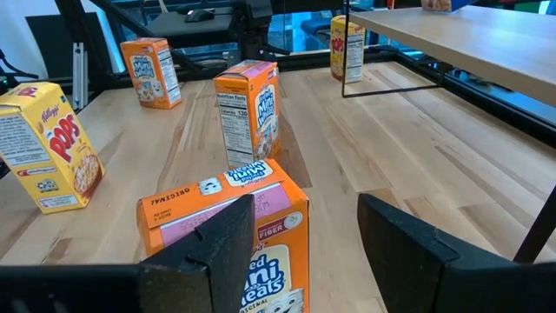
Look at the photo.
(1) the depth at the orange box @ (285,232) in millimeters?
Solution: Close to 132 mm.
(2) In the wrist view, how should the gripper be shifted to sit in line with the orange box @ (285,232) in millimeters?
Solution: 10 mm left and 24 mm down, then it's aligned.
